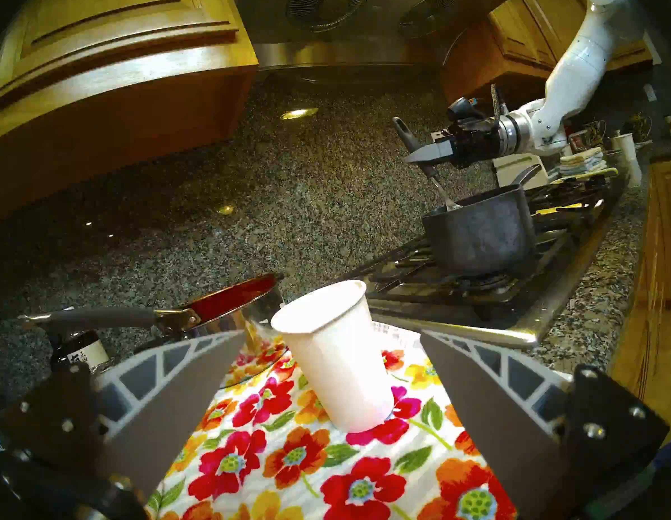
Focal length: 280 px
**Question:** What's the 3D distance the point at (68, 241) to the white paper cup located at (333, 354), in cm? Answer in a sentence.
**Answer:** Between the point at (68, 241) and the white paper cup located at (333, 354), the distance is 64.3 centimetres.

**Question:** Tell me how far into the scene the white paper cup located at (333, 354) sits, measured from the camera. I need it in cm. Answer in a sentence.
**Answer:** Looking through the camera, the white paper cup located at (333, 354) is about 18.9 centimetres away.

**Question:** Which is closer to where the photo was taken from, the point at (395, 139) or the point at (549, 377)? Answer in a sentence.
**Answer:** When the point at (395, 139) and the point at (549, 377) are compared by distance to the camera, the closer is the point at (549, 377).

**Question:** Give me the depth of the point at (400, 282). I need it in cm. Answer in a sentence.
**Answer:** From where the picture was taken, the point at (400, 282) is about 49.0 centimetres away.

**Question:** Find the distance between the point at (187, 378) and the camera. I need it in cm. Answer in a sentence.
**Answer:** The distance between the camera and the point at (187, 378) comes out to 7.8 centimetres.

